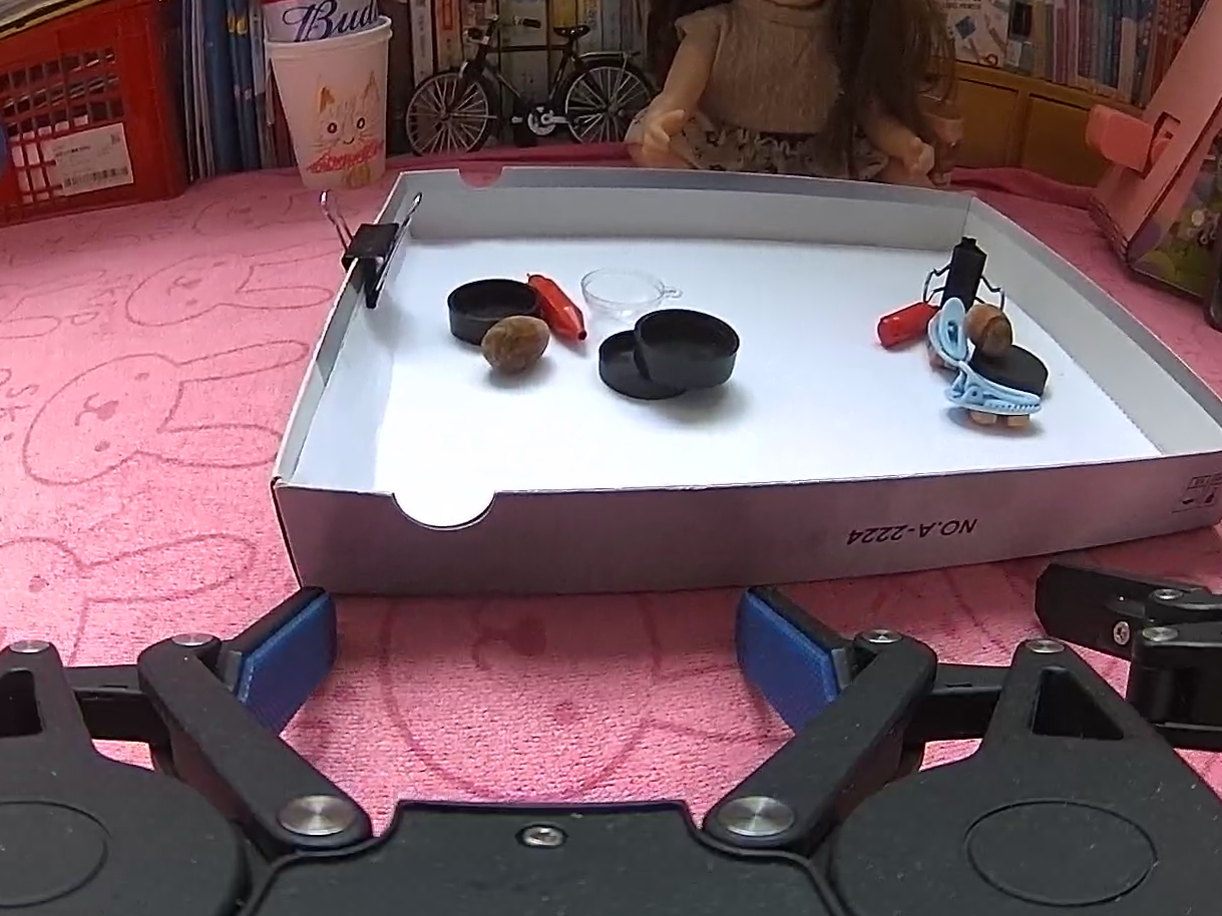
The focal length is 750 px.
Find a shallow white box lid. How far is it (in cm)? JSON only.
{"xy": [747, 533], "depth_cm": 16.0}
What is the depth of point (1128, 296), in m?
0.336
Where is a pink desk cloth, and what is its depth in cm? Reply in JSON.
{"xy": [44, 429], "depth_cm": 22.6}
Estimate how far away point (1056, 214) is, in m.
0.444
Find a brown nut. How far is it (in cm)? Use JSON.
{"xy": [514, 340], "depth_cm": 23.9}
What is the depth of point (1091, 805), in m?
0.050
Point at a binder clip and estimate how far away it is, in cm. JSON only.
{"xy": [371, 258], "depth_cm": 24.8}
